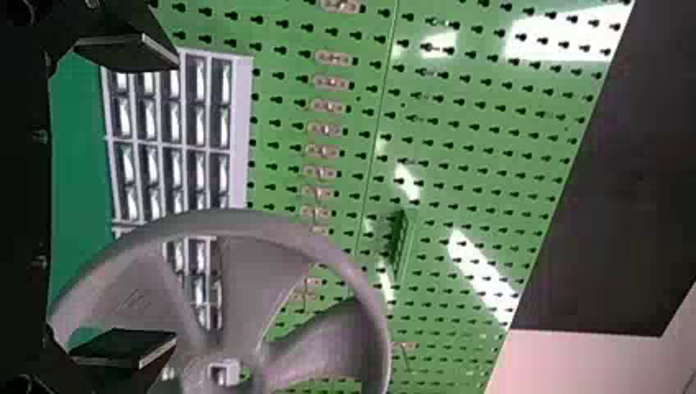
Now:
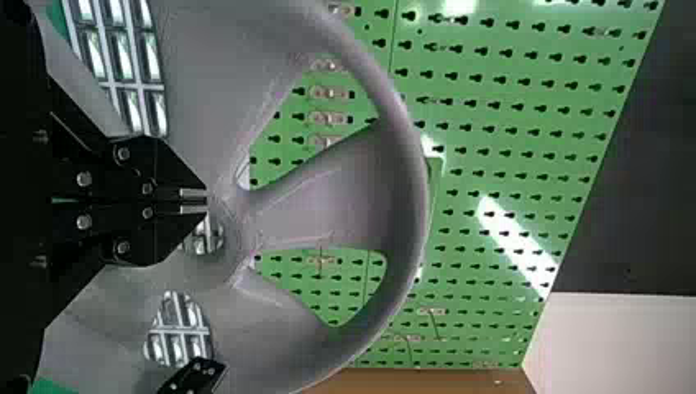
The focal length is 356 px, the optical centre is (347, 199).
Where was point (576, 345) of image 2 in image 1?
[532, 378]
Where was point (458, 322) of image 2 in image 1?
[427, 355]
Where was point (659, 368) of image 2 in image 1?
out of view
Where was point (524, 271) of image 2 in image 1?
[486, 311]
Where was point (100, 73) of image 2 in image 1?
[126, 131]
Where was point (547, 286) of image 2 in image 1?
[506, 325]
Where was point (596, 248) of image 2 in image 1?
[549, 291]
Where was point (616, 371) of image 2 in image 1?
out of view
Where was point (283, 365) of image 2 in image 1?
out of view
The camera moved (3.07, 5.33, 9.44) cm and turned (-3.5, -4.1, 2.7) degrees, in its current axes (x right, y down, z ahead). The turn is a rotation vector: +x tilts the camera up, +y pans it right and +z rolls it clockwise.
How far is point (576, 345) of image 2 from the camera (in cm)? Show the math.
Match in image 1: (532, 378)
Lens distortion: small
With the camera's turn undone = (532, 378) rotated by (3.5, 4.1, -2.7) degrees = (568, 349)
Shift in x = 568 - 576 = -8 px, too small to triangulate
Estimated depth ≈ 115.0 cm
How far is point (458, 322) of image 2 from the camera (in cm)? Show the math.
Match in image 1: (427, 355)
Lens distortion: small
With the camera's turn undone = (427, 355) rotated by (3.5, 4.1, -2.7) degrees = (459, 328)
Shift in y = 328 - 322 = 6 px, too small to triangulate
Estimated depth ≈ 96.9 cm
